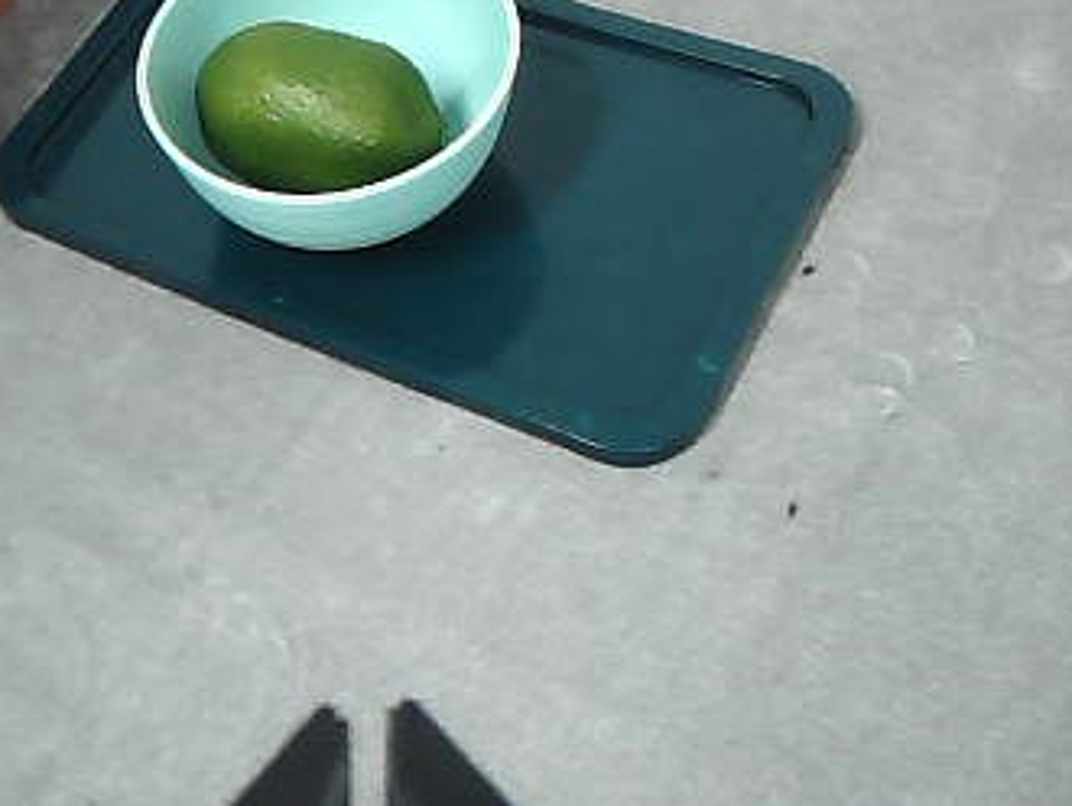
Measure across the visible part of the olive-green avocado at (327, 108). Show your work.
True size ≈ 7.5 cm
Edges: (199, 108), (436, 108)
Size in pixels = 436 - 199 = 237 px
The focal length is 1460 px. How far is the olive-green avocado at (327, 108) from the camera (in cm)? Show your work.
Depth = focal length · true size / size in pixels = 1460 · 7.5 / 237 = 46.2 cm
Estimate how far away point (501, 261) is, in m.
0.469
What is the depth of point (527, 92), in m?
0.504
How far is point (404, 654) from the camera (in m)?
0.408
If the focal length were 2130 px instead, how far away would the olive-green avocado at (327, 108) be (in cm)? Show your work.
Depth = focal length · true size / size in pixels = 2130 · 7.5 / 237 = 67.4 cm
